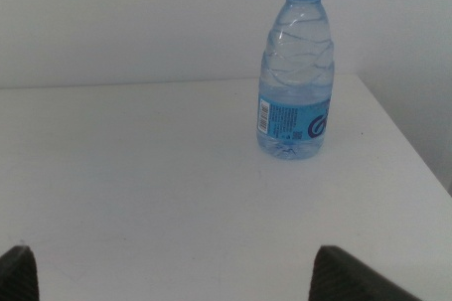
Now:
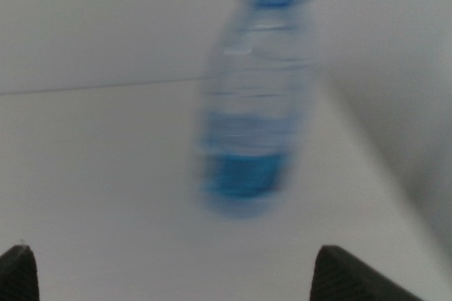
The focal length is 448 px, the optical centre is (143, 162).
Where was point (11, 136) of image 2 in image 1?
[116, 109]
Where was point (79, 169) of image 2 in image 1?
[166, 129]
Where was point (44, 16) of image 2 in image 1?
[146, 24]
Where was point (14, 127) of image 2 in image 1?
[118, 104]
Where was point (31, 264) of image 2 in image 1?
on the gripper
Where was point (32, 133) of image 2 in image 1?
[131, 107]
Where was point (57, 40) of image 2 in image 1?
[153, 42]
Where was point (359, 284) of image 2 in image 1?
on the gripper
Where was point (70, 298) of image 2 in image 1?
[159, 195]
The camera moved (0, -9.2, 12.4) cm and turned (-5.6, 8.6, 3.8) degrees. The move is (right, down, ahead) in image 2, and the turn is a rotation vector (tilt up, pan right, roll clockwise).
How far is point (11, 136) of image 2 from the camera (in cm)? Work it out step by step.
In image 1: (116, 109)
Lens distortion: small
Without the rotation = (116, 109) rotated by (5.6, -8.6, -3.8) degrees = (41, 67)
Shift in y = 67 − 136 = -69 px
Pixels from centre = 67 − 162 = -95 px
Depth = (focal length × move down − pixels from centre × move ahead) ÷ shift = (448 × (-9.2) − (-95) × 12.4) ÷ (-69) = (-4121.6 − (-1178)) ÷ (-69) = -2943.6 ÷ (-69) = 42.7 cm
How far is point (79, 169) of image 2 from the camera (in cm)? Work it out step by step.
In image 1: (166, 129)
Lens distortion: small
Without the rotation = (166, 129) rotated by (5.6, -8.6, -3.8) degrees = (95, 85)
Shift in y = 85 − 169 = -84 px
Pixels from centre = 85 − 162 = -77 px
Depth = (focal length × move down − pixels from centre × move ahead) ÷ shift = (448 × (-9.2) − (-77) × 12.4) ÷ (-84) = (-4121.6 − (-954.8)) ÷ (-84) = -3166.8 ÷ (-84) = 37.7 cm
